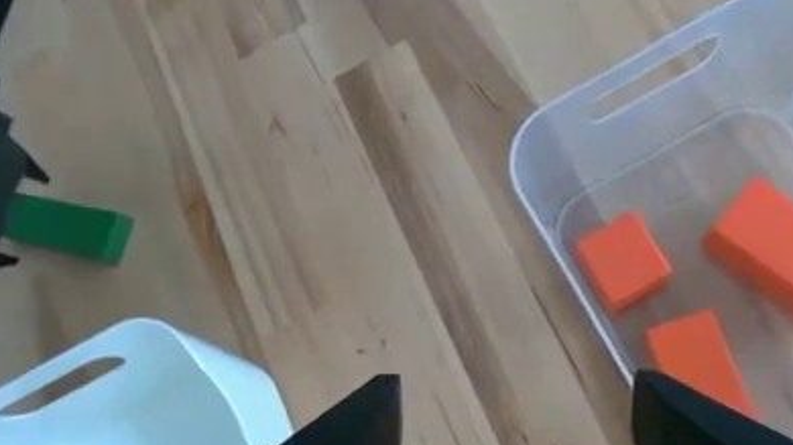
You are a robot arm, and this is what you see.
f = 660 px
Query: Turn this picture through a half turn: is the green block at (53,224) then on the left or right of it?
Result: Right.
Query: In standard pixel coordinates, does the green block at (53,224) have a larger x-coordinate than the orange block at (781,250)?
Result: No.
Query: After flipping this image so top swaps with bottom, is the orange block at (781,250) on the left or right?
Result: Right.
